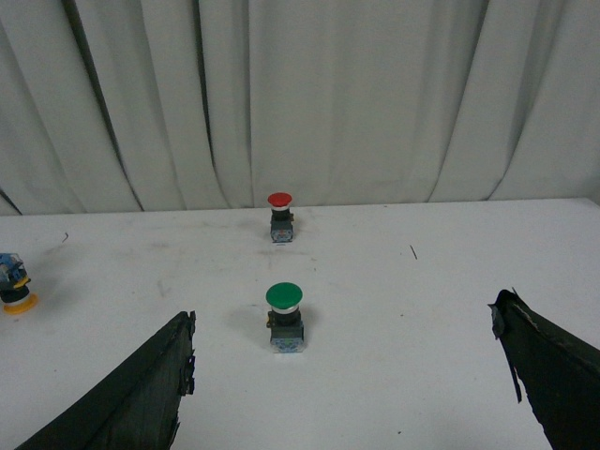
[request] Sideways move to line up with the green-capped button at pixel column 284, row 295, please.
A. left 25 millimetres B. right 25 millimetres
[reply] A.
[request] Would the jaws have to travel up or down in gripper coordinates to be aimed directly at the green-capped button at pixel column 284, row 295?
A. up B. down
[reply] B.
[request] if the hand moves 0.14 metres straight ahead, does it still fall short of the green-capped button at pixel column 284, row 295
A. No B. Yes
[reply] B.
